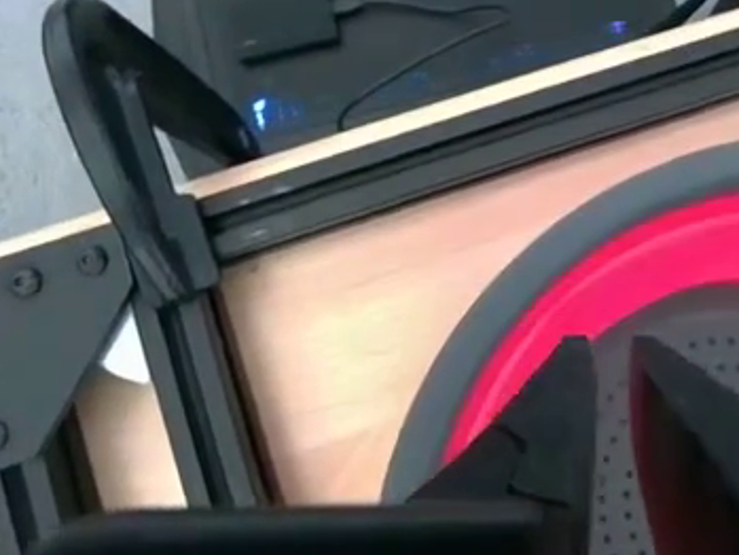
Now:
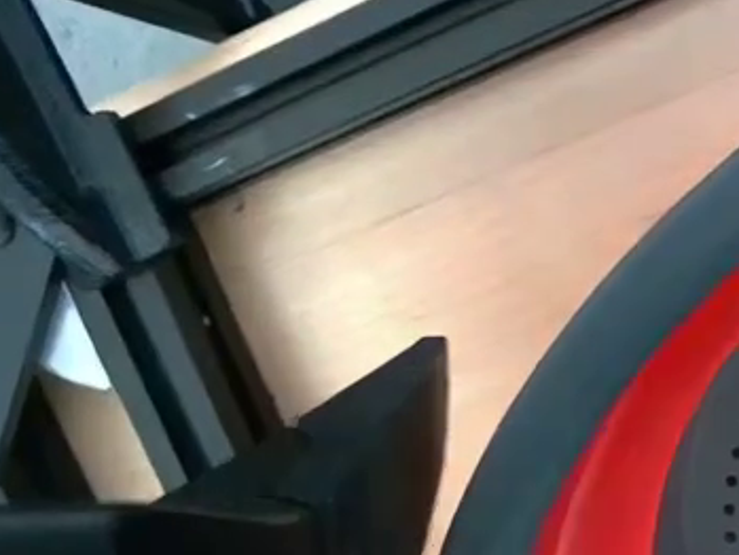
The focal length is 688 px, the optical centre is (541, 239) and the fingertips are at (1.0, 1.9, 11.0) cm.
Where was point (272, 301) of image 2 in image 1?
[268, 335]
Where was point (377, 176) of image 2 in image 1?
[359, 253]
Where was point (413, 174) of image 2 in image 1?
[383, 253]
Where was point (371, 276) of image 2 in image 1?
[342, 321]
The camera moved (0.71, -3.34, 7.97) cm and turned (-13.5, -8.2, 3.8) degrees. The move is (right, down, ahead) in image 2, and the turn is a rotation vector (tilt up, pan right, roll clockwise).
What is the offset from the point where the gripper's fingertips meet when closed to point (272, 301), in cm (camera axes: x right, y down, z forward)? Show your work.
In image 1: (268, 335)
Lens distortion: small
Without the rotation = (268, 335) rotated by (13.5, 8.2, -3.8) degrees = (380, 185)
Parallax in y = 185 - 301 = -116 px
Pixels from centre = 185 - 239 = -54 px
Depth = (focal length * move down - pixels from centre * move ahead) / parallax = (688 * (-3.34) - (-54) * 7.97) / (-116) = (-2297.92 - (-430.38)) / (-116) = -1867.54 / (-116) = 16.1 cm
Right of the camera = (x - centre x) * depth / focal length = (272 - 541) * 16.1 / 688 = -6.3 cm
Down from the camera = (y - centre y) * depth / focal length = (301 - 239) * 16.1 / 688 = 1.5 cm
Offset = (right, down, depth) - fingertips = (-6.3, 1.5, 16.1) - (1.0, 1.9, 11.0) = (-7.3, -0.4, 5.1) cm
Between the fingers? no
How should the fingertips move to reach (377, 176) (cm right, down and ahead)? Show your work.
In image 1: (359, 253)
Lens distortion: small
Without the rotation = (359, 253) rotated by (13.5, 8.2, -3.8) degrees = (455, 99)
Parallax in x = 455 - 377 = 78 px
Pixels from centre = 455 - 541 = -86 px
Depth = (focal length * move right - pixels from centre * move ahead) / parallax = (688 * 0.71 - (-86) * 7.97) / 78 = (488.48 - (-685.42)) / 78 = 1173.9 / 78 = 15.1 cm
Right of the camera = (x - centre x) * depth / focal length = (377 - 541) * 15.1 / 688 = -3.6 cm
Down from the camera = (y - centre y) * depth / focal length = (176 - 239) * 15.1 / 688 = -1.4 cm
Offset = (right, down, depth) - fingertips = (-3.6, -1.4, 15.1) - (1.0, 1.9, 11.0) = (-4.6, -3.3, 4.1) cm
Between the fingers? no
